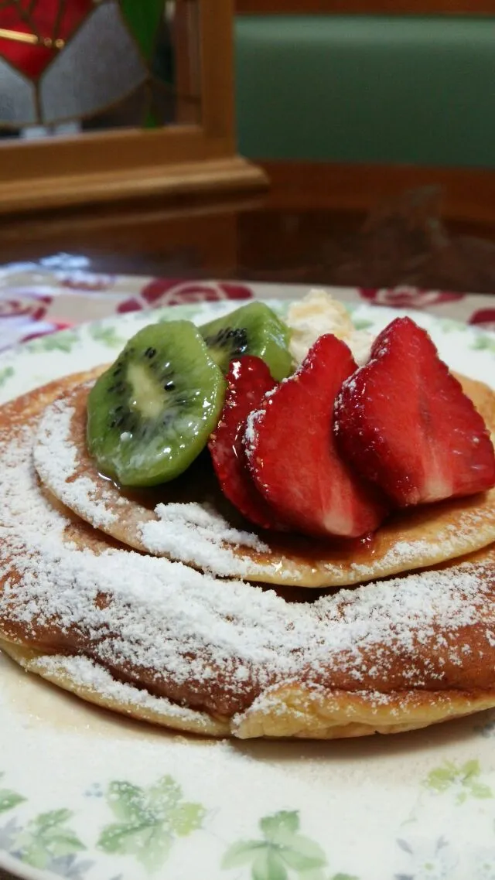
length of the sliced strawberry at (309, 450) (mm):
40
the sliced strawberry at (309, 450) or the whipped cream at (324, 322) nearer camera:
sliced strawberry
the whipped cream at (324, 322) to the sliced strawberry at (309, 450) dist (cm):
5.9
